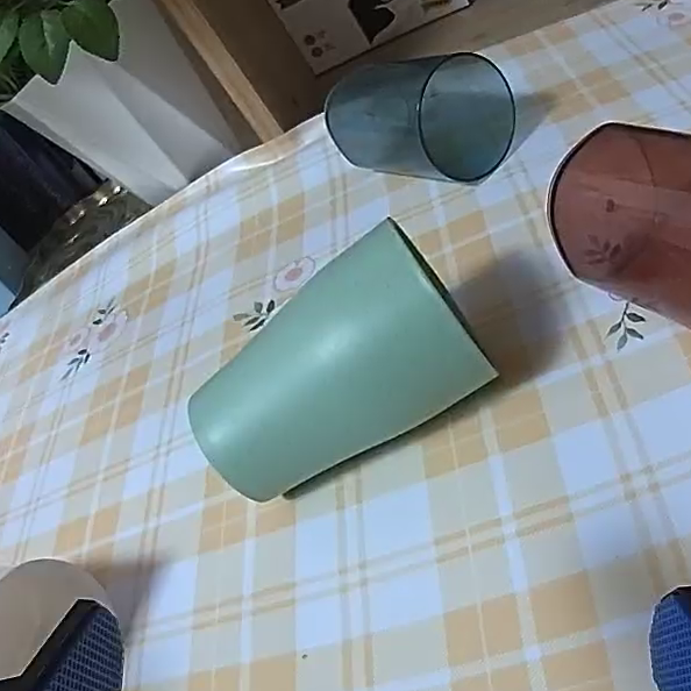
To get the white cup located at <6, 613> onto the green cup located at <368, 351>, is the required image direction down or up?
up

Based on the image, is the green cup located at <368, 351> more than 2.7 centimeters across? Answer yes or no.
yes

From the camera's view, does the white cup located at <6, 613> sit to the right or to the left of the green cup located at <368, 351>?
left

